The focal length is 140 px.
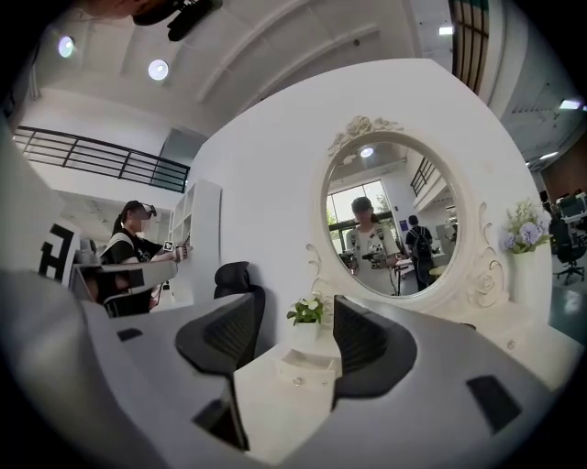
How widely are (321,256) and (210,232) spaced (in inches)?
40.57

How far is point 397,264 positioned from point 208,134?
5241 millimetres

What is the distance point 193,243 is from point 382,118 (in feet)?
4.446

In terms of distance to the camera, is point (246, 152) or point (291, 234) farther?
point (246, 152)

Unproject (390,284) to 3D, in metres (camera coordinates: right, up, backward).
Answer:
(0.297, -0.169, -0.360)

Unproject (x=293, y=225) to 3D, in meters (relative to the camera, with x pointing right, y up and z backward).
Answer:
(-0.003, 0.019, -0.666)

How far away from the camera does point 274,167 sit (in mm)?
794

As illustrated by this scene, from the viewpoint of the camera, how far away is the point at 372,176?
0.446 metres

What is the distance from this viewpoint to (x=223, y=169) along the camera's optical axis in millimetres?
1363

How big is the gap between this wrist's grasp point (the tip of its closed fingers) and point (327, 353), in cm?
34.7

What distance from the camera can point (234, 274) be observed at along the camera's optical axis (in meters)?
0.775

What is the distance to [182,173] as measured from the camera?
2.968m

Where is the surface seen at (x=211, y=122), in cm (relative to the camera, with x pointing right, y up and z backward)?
(-259.2, 339.1, -333.3)

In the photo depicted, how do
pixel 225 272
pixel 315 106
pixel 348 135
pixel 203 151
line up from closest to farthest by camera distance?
pixel 348 135 → pixel 315 106 → pixel 225 272 → pixel 203 151

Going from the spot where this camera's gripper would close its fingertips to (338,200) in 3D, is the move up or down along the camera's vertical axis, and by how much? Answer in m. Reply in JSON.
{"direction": "up", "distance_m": 0.163}

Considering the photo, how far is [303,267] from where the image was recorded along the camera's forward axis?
0.604 metres

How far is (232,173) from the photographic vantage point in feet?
3.878

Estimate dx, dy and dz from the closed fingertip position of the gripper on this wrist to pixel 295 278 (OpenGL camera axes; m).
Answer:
(0.016, -0.171, -0.515)

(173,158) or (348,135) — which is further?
(173,158)

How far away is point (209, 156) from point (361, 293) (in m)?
2.633

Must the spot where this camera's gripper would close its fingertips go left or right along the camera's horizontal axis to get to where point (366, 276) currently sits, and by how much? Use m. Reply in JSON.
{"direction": "right", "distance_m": 0.239}

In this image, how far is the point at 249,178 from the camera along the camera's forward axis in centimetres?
95.9

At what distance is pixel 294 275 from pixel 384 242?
0.406 metres

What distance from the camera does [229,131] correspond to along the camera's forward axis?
5.096 ft

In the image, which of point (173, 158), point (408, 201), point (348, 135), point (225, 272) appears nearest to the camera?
point (408, 201)

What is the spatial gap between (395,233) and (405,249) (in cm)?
6.1

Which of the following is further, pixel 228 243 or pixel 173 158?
pixel 173 158
